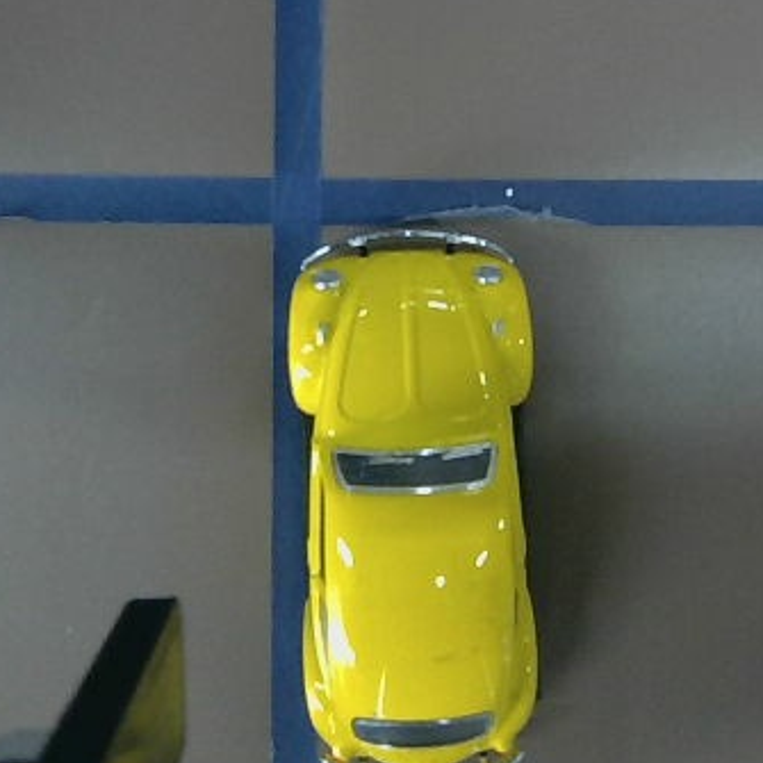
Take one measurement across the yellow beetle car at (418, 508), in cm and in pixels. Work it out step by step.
Actual size: about 3.8 cm
Edges: (310, 510), (520, 507)
Size in the image = sqrt((520 - 310)^2 + (510 - 507)^2) = 210 px
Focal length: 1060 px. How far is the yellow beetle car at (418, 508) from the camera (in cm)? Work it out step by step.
Depth = focal length * actual size / size in the image = 1060 * 3.8 / 210 = 19.2 cm
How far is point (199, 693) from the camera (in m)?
0.228
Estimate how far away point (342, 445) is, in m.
0.190
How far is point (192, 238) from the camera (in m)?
0.222
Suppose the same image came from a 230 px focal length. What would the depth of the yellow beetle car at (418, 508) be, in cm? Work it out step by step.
Depth = focal length * actual size / size in the image = 230 * 3.8 / 210 = 4.2 cm
